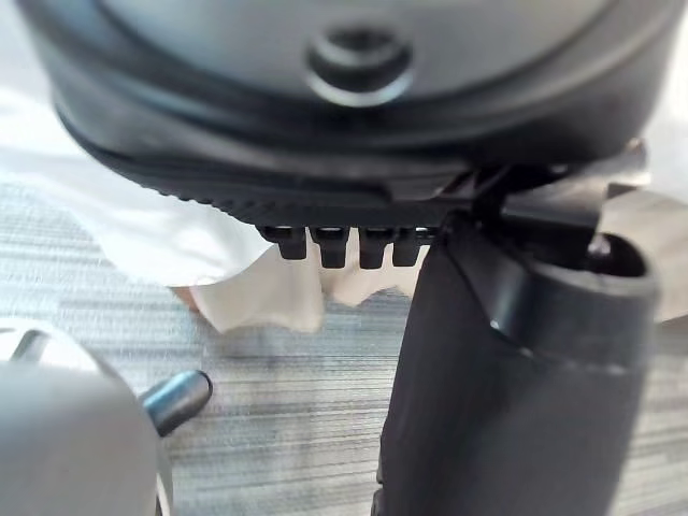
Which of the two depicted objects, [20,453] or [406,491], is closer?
[406,491]

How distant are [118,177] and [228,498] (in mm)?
574

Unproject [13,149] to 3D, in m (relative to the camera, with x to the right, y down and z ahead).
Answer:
(-0.110, -0.040, 0.100)

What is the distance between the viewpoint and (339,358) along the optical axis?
2.023 feet

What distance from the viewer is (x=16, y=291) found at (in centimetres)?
48.9

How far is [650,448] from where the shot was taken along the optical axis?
2.577 feet

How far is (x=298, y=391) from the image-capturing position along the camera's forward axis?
1.914 feet

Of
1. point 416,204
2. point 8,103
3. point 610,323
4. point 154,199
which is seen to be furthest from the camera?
point 154,199

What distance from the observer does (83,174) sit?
11.5 cm

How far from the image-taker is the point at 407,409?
0.213 ft

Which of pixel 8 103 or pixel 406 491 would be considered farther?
pixel 8 103

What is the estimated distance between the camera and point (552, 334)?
0.045m

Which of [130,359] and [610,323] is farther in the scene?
[130,359]

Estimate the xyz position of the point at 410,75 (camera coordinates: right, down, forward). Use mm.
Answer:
(8, -29, 47)

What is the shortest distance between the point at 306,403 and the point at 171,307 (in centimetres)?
29.0

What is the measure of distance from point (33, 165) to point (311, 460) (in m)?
0.587

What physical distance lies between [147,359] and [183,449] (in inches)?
6.14

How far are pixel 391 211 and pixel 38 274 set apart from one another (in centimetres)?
67.2

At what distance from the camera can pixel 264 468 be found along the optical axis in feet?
1.783

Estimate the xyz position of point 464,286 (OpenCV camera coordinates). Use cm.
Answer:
(1.9, 0.2, 5.6)

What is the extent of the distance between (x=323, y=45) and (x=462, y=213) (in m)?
0.036

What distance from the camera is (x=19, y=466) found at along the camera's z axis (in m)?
0.141

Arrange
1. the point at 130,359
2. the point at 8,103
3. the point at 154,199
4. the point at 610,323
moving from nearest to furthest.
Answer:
the point at 610,323
the point at 8,103
the point at 154,199
the point at 130,359
